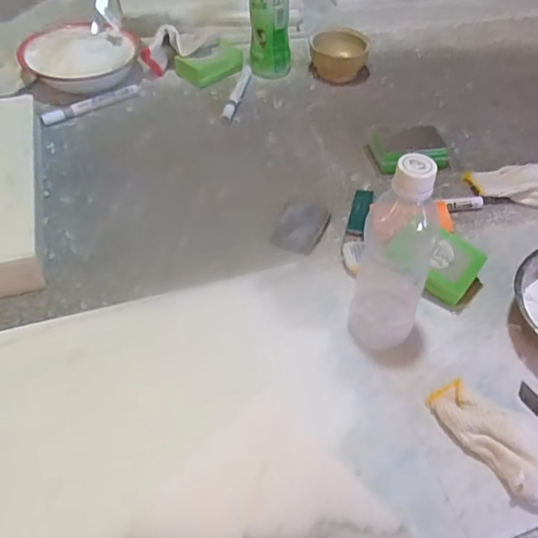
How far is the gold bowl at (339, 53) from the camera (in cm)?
89.0
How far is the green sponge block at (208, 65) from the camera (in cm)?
86.4
